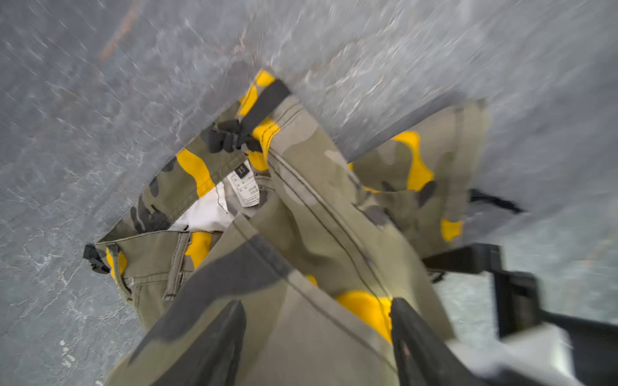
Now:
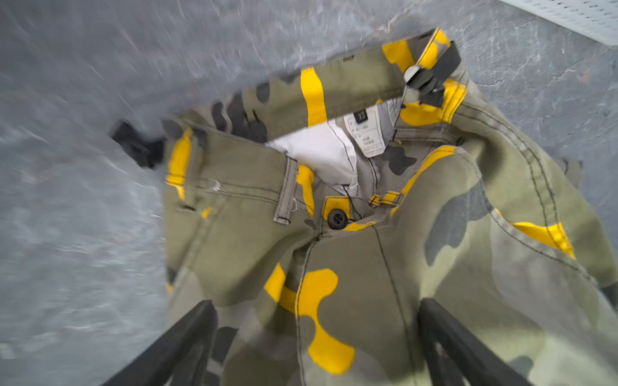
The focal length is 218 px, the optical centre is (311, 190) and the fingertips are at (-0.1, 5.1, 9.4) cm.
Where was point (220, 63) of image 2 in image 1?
[128, 155]
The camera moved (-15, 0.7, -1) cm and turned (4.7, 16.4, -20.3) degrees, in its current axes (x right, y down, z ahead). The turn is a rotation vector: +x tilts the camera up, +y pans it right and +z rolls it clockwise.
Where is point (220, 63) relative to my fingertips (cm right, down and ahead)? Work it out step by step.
Same point in image 1: (128, 155)
Lens distortion: small
Corrected for the turn = (128, 155) rotated by (-4.7, -16.4, 20.3) degrees = (26, 70)
Parallax in x = 26 - 220 = -194 px
Pixels from centre = 26 - 311 = -285 px
Depth = (focal length · move right - pixels from centre · move ahead) / parallax = (218 · (-15) - (-285) · (-1)) / (-194) = (-3270 - 285) / (-194) = -3555 / (-194) = 18.3 cm
Right of the camera ≈ -7.7 cm
Down from the camera ≈ -9.9 cm
Offset = (right, down, depth) - fingertips = (-7.7, -9.9, 18.3) - (-0.1, 5.1, 9.4) = (-7.6, -15.0, 8.9) cm
Between the fingers? no
